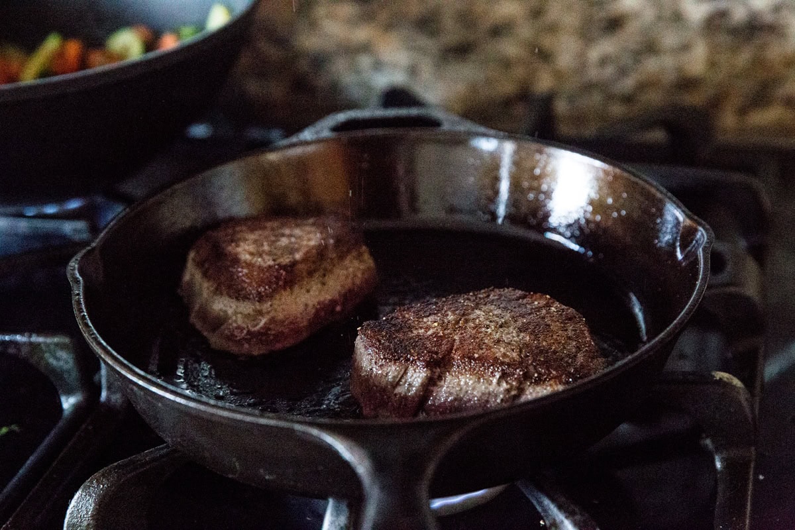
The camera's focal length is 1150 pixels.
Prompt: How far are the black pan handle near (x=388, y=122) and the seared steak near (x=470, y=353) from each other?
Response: 21.8 centimeters.

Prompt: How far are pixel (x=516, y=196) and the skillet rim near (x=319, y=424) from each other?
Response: 25.4 centimeters.

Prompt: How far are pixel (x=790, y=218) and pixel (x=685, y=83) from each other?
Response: 11.1 centimeters.

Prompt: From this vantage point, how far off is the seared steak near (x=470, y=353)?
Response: 49.0 centimeters.

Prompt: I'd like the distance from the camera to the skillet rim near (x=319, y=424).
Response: 41.8 centimeters.

